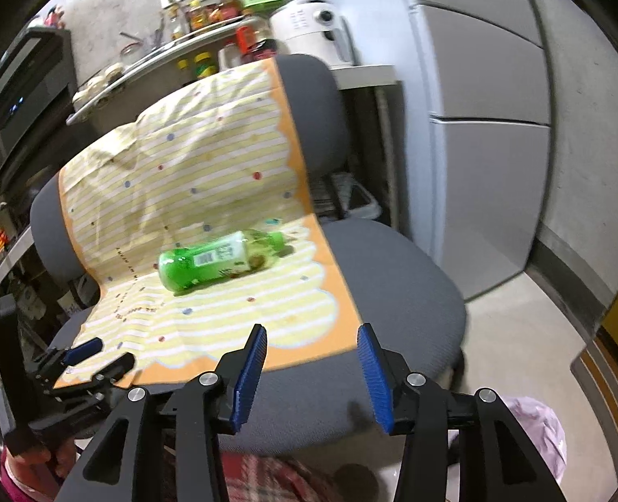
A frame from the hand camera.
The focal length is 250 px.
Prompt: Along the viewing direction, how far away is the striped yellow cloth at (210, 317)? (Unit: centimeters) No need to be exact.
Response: The striped yellow cloth at (210, 317) sits about 32 cm away.

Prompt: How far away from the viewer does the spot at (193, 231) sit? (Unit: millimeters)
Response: Approximately 471 mm.

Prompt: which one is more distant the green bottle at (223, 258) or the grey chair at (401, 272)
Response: It's the green bottle.

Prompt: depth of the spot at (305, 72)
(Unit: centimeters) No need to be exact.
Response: I'd estimate 39 cm.

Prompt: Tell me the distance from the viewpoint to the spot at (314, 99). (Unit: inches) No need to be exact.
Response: I'd estimate 16 in.

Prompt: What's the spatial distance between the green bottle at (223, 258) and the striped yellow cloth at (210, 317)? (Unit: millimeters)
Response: Straight line: 94 mm.

